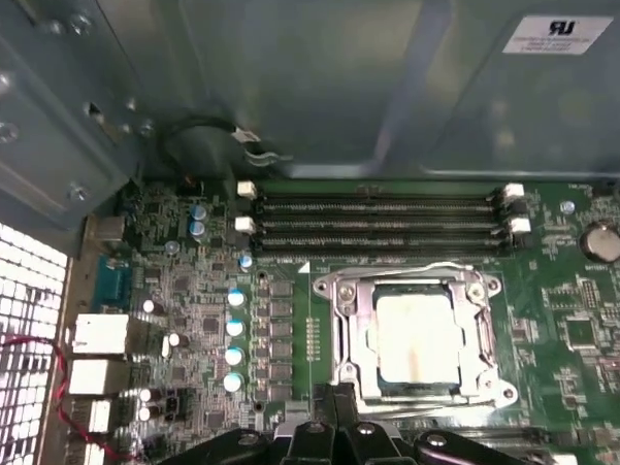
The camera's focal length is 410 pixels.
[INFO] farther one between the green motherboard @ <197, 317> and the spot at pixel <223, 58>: The green motherboard @ <197, 317>
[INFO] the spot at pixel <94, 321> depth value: 18.4 centimetres
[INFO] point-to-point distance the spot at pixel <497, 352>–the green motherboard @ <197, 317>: 16.0 centimetres
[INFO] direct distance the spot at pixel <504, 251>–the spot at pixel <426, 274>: 4.9 centimetres
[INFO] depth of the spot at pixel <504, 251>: 23.1 centimetres
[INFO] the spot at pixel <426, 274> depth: 22.3 centimetres
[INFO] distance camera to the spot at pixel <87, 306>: 19.7 centimetres
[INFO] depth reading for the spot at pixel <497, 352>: 21.5 centimetres
